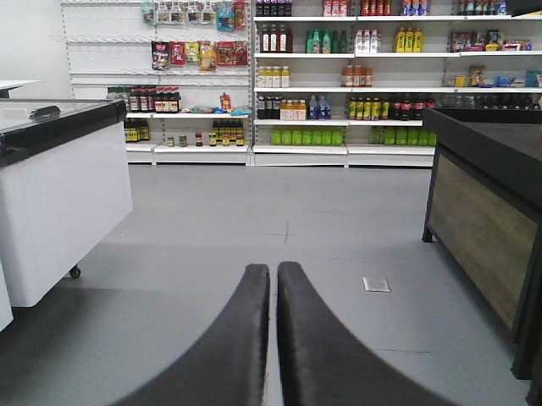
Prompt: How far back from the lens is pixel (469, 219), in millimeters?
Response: 1790 millimeters.

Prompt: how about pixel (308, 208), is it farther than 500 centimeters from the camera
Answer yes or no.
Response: No.

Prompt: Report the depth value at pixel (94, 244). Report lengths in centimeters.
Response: 160.7 centimeters.

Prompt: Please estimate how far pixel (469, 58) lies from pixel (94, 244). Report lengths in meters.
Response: 3.668 meters.

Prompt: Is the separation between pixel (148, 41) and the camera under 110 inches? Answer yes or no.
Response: No.

